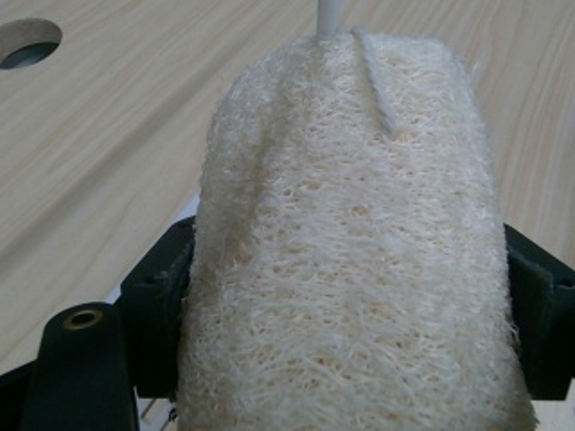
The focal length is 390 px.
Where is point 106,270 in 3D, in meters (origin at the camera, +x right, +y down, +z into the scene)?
(-0.079, 0.024, 0.174)

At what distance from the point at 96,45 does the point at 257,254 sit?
0.254 meters

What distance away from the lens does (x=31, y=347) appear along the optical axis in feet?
0.518

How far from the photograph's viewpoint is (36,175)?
0.200 m

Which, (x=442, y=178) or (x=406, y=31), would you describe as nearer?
(x=442, y=178)

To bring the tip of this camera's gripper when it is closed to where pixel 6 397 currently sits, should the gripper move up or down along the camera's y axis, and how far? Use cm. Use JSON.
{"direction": "down", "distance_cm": 2.1}

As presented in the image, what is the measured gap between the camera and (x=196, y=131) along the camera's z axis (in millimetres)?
213

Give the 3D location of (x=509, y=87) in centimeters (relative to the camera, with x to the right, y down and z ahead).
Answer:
(13.6, -7.9, 23.2)

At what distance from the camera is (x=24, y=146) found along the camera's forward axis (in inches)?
8.25

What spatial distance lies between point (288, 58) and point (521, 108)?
0.704 ft

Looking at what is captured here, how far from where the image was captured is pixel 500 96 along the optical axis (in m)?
0.229

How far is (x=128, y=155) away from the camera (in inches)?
8.10

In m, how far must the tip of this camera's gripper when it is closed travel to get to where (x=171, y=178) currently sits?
0.114

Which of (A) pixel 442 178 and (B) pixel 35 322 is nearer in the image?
(A) pixel 442 178

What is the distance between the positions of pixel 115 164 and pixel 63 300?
72 mm

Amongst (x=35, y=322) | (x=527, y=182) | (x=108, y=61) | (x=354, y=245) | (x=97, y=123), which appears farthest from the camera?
(x=108, y=61)

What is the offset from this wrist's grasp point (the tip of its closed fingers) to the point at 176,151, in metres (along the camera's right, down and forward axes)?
(-0.072, -0.041, 0.093)

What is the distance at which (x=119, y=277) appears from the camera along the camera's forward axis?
17.2 centimetres

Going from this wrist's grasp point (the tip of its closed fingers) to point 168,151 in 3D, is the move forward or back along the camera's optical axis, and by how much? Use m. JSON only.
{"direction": "forward", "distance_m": 0.094}

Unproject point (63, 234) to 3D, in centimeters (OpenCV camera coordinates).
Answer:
(-10.3, 0.9, 18.3)

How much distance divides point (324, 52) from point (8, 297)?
0.174 metres

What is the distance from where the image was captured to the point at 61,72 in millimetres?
237

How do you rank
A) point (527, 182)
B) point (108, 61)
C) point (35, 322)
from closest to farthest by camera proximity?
point (35, 322) → point (527, 182) → point (108, 61)

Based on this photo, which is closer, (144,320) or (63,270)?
(144,320)

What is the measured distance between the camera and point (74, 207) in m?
0.190

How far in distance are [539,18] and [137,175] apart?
286 millimetres

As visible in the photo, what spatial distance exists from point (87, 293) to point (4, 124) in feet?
0.388
